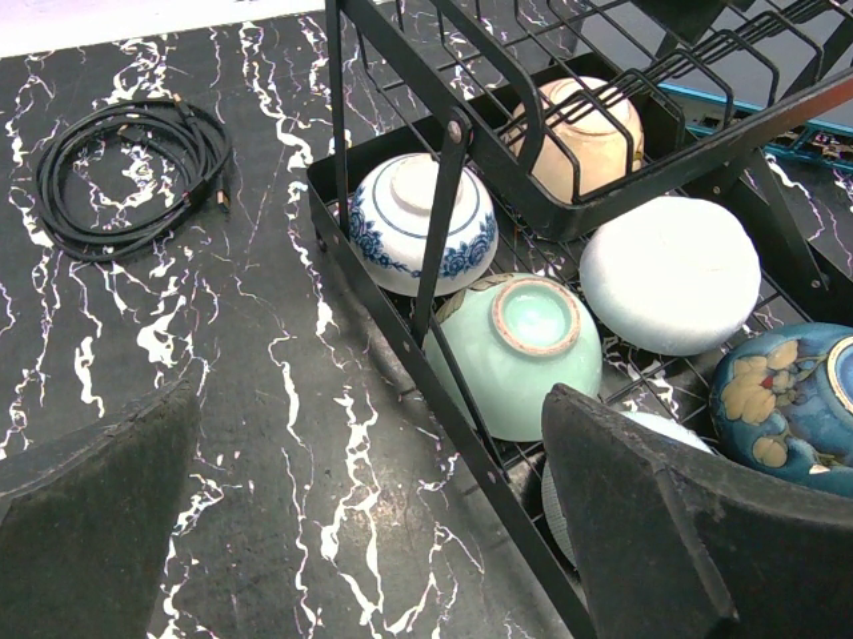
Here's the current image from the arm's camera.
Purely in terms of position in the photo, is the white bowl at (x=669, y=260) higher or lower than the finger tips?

higher

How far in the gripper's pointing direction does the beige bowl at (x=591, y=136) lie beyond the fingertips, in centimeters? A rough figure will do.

28 cm

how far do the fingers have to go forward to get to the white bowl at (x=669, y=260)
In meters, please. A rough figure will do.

0.18 m

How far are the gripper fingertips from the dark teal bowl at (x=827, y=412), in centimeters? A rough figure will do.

31 cm

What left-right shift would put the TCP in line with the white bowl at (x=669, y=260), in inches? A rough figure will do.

right by 7 in

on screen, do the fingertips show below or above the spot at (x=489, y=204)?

below

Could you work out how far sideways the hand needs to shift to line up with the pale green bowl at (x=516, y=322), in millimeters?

right by 85 mm

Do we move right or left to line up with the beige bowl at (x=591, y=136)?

right

